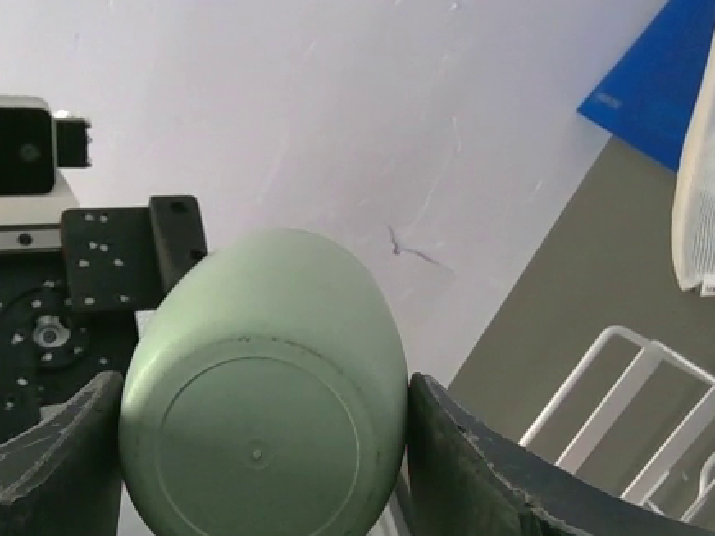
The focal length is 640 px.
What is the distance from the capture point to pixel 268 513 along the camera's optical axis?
0.384 feet

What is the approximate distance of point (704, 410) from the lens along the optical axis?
0.382 m

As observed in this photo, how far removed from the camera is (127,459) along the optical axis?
4.55 inches

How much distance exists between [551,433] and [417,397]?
46.5 cm

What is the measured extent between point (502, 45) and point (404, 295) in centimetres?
29.8

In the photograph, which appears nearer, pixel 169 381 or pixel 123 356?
pixel 169 381

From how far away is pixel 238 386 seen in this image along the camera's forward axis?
0.113 metres

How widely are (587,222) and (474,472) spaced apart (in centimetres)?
60.1

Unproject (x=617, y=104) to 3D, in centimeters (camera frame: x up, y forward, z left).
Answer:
(16.5, 68.8, -26.2)

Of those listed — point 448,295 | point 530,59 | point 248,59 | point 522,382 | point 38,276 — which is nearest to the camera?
point 38,276

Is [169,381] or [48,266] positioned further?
[48,266]

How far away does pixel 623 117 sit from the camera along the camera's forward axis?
2.197 ft

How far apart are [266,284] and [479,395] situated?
587 millimetres

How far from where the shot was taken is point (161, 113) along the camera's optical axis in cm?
67.8

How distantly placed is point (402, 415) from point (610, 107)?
0.652 m

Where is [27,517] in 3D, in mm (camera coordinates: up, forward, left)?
(-32, 76, 42)

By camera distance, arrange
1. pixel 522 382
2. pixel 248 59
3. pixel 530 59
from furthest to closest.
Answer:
1. pixel 530 59
2. pixel 248 59
3. pixel 522 382

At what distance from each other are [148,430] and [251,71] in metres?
0.619

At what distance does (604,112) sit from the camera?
70.0 centimetres

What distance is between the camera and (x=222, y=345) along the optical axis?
0.112 m

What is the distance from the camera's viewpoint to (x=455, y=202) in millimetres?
763

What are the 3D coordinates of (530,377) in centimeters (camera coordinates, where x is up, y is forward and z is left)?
(-10.4, 62.2, -16.2)

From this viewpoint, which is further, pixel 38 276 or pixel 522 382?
pixel 522 382
